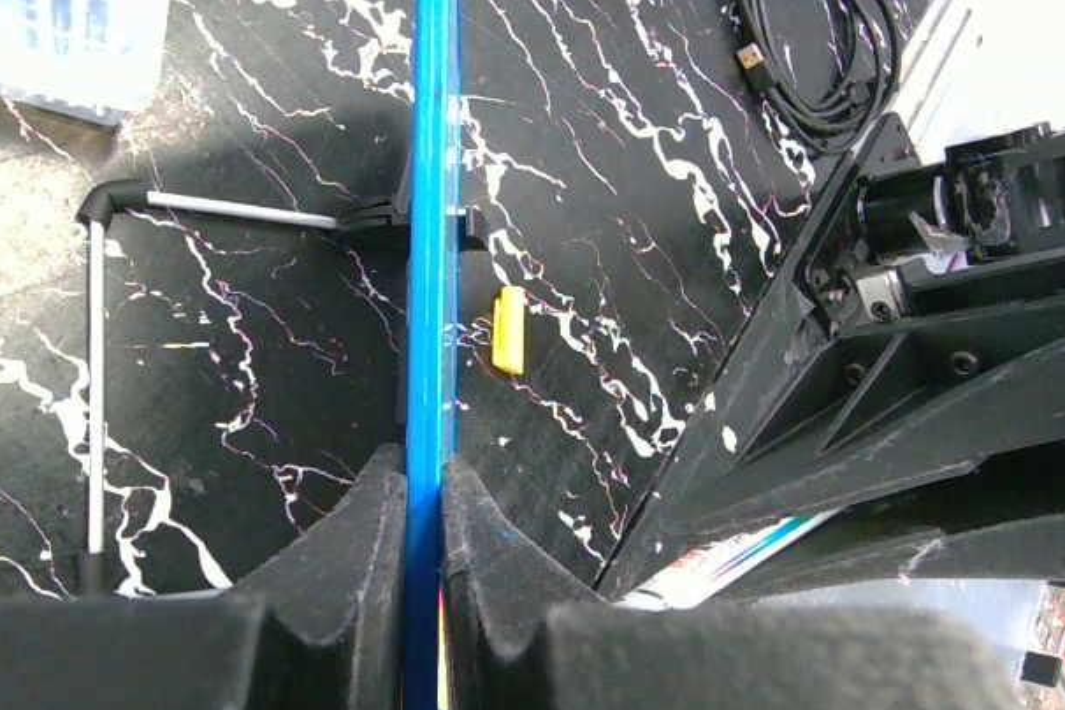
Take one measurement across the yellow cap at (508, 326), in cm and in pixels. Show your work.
Real size ≈ 4.1 cm
Edges: (508, 287), (508, 371)
Size in pixels = 371 - 287 = 84 px
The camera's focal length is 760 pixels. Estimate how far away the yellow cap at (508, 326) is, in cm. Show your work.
Distance = focal length * real size / size in pixels = 760 * 4.1 / 84 = 37.1 cm
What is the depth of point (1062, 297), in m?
0.163
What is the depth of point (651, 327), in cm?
43.7
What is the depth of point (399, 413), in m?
0.343
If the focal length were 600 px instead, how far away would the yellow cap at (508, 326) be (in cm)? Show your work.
Distance = focal length * real size / size in pixels = 600 * 4.1 / 84 = 29.3 cm
